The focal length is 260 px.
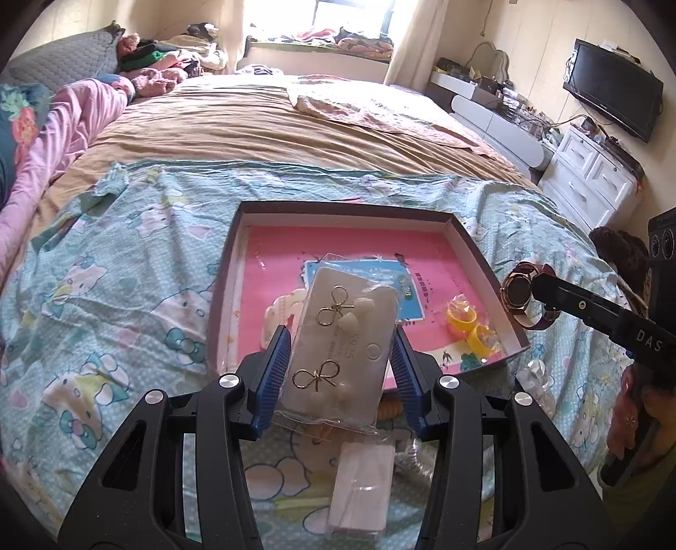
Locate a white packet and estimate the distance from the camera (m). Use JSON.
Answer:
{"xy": [361, 482], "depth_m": 0.135}

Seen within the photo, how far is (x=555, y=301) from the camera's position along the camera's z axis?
4.89 inches

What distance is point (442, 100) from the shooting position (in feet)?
6.60

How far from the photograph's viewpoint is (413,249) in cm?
34.2

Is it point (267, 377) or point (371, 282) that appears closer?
point (267, 377)

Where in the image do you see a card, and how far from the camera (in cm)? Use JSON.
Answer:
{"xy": [344, 341], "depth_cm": 10.2}

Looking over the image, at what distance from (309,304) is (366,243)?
9.23 inches

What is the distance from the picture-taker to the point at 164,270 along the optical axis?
0.24 metres

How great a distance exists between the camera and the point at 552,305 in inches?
4.96

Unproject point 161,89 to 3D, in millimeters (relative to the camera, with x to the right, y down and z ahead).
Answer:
(-861, -885, 817)

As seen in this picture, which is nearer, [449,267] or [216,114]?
[449,267]

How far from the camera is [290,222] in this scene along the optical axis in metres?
0.32

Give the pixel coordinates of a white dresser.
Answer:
(592, 186)

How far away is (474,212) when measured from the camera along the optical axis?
416mm

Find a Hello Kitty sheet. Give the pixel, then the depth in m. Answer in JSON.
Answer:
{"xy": [127, 271], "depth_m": 0.238}

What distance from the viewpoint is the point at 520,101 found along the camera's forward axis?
138.3 centimetres

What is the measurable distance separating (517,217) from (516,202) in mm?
93

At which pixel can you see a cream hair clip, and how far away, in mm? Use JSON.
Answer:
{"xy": [279, 315], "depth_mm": 210}

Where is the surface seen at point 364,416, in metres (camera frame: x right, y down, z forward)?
(0.010, 0.056, 0.089)

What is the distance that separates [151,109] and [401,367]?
46.04 inches

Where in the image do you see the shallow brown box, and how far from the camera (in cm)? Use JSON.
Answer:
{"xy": [347, 208], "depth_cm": 32.9}

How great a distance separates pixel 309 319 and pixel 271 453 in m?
0.13
